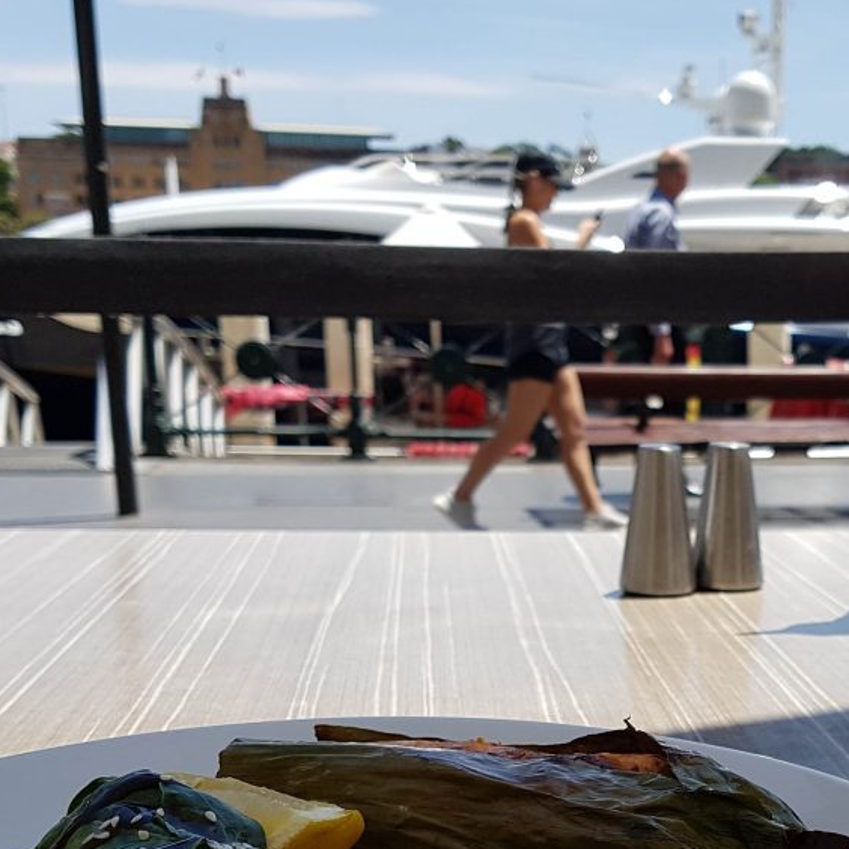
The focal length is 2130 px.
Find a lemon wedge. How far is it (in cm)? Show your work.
Location: (289, 821)
Endpoints: (169, 774), (352, 846)
Size in the image = √((352 − 169)² + (846 − 774)²) = 197 px
Real size ≈ 4.9 cm
Depth = focal length × real size / size in the image = 2130 × 4.9 / 197 = 53.0 cm
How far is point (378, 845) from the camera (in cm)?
55.1
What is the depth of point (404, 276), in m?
1.59
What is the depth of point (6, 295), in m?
1.55
